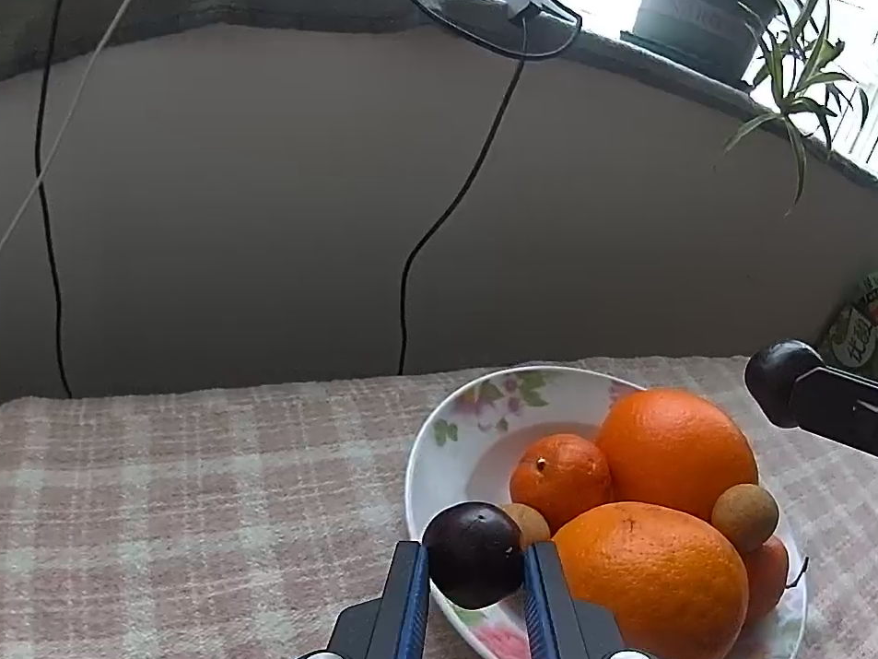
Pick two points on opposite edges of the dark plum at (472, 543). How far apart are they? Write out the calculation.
True size ≈ 2.4 cm
Edges: (463, 503), (487, 607)
Size in pixels = √((487 − 463)² + (607 − 503)²) = 107 px
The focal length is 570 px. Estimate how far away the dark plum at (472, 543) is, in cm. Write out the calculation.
Depth = focal length × true size ÷ size in pixels = 570 × 2.4 ÷ 107 = 12.8 cm
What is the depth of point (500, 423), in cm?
25.0
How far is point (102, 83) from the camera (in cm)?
22.1
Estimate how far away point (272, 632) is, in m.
0.17
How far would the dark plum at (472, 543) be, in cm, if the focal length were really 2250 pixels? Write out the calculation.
Depth = focal length × true size ÷ size in pixels = 2250 × 2.4 ÷ 107 = 50.5 cm
